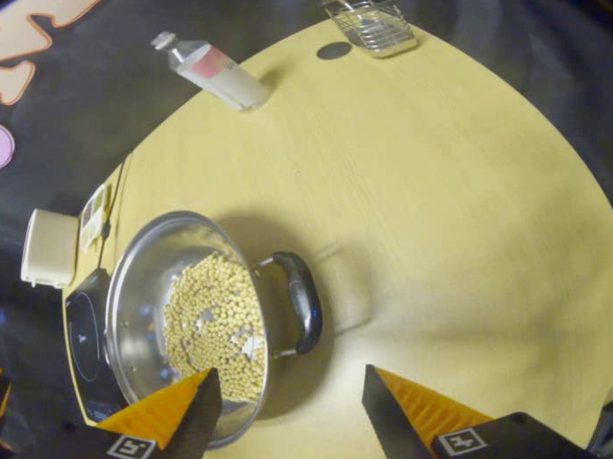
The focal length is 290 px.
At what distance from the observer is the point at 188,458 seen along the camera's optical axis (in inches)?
2.52

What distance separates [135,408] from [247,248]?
9.54 inches

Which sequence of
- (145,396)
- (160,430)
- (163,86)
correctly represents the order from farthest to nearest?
(163,86) → (145,396) → (160,430)

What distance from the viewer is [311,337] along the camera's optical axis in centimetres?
18.9

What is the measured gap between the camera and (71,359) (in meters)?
0.416

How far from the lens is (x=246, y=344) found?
10.84 inches

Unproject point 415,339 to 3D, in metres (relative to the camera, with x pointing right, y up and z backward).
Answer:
(0.093, -0.100, -0.205)

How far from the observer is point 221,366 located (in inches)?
11.01

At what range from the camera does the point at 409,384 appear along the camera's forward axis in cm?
10.8

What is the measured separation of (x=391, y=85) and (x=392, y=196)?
0.168 meters

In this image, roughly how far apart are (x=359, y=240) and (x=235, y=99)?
277 mm

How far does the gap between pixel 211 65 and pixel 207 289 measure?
32.2 cm

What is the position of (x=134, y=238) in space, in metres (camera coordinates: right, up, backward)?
(-0.202, -0.006, -0.290)

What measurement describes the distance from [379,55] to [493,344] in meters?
0.392

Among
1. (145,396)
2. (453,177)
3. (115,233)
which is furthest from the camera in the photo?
(115,233)

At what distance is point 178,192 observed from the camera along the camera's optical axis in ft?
1.363

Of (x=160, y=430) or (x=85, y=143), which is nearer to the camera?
(x=160, y=430)

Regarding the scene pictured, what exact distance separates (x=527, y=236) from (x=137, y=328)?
1.504 feet

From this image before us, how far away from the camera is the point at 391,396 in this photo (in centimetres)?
10.0

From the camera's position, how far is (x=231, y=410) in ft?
0.795

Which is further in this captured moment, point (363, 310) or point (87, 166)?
point (87, 166)

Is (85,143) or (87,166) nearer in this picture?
(85,143)

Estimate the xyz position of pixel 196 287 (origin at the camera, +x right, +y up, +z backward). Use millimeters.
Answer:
(-139, -81, -331)
